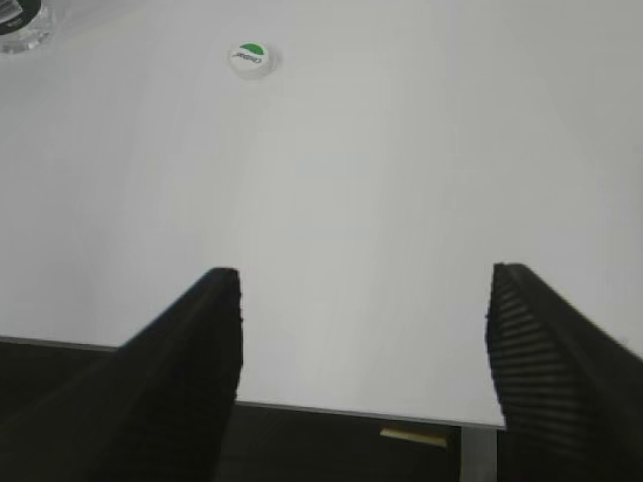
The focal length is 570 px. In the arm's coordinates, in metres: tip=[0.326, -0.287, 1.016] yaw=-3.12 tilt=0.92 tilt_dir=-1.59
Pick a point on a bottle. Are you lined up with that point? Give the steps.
Bottle: pixel (23, 11)
Going straight down, the gripper lands at: (338, 432)
Gap right in the picture ≈ -0.244 m
Gap up in the picture ≈ 0.298 m
Picture right, in the arm's axes = (cos(yaw), sin(yaw)) = (cos(-3.12), sin(-3.12)) = (-1.000, -0.022)
Picture up, in the arm's axes = (-sin(yaw), cos(yaw)) = (0.022, -1.000)
Move = gap right × picture right + gap up × picture up = -0.244 × (-1.000, -0.022) + 0.298 × (0.022, -1.000) = (0.251, -0.293) m
New position = tip + move = (0.326, -0.287) + (0.251, -0.293) = (0.577, -0.580) m
Length of the move = √(0.251² + (-0.293)²) = 0.386 m
Lined up (within 0.02 m)? 0.386 ≥ 0.02, so no
